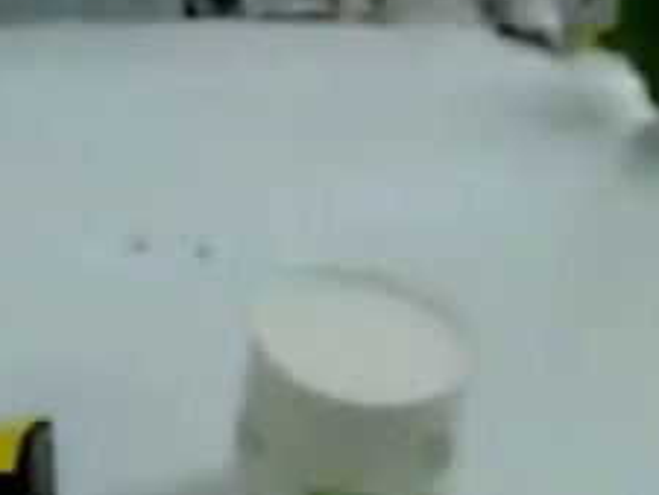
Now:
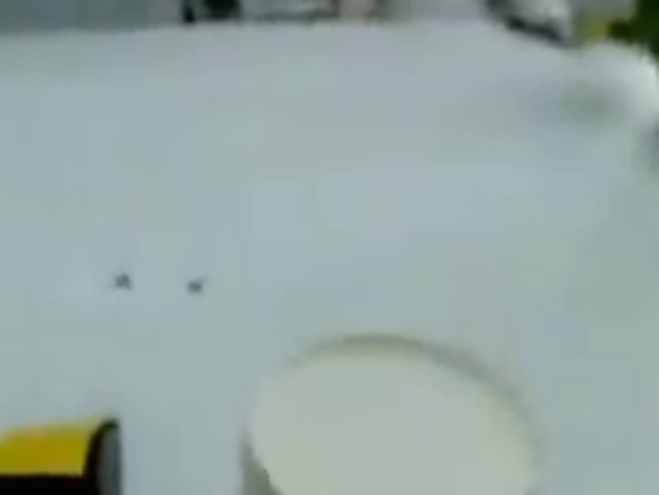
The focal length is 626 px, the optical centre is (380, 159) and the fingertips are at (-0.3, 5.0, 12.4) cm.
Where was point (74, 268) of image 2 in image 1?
[80, 244]
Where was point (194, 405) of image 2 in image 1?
[193, 359]
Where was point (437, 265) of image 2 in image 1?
[420, 248]
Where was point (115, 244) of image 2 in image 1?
[120, 221]
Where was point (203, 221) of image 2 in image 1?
[206, 203]
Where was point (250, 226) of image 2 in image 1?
[248, 209]
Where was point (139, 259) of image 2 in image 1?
[144, 233]
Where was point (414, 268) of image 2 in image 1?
[398, 249]
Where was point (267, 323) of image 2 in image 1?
[267, 290]
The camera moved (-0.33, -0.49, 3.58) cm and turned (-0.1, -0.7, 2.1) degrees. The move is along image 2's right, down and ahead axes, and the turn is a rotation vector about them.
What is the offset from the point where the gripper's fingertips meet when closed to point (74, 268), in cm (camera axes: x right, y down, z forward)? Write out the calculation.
Match in image 1: (80, 244)
Lens distortion: too large to triangulate
Estimated depth ≈ 26.7 cm
Right of the camera ≈ -14.5 cm
Down from the camera ≈ 5.1 cm
Offset = (right, down, depth) - fingertips = (-14.5, 5.1, 26.7) - (-0.3, 5.0, 12.4) = (-14.2, 0.1, 14.3) cm
Between the fingers? no
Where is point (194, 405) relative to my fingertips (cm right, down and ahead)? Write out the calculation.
Match in image 1: (193, 359)
Lens distortion: too large to triangulate
Estimated depth ≈ 20.2 cm
Right of the camera ≈ -6.6 cm
Down from the camera ≈ 8.7 cm
Offset = (right, down, depth) - fingertips = (-6.6, 8.7, 20.2) - (-0.3, 5.0, 12.4) = (-6.3, 3.7, 7.8) cm
Between the fingers? no
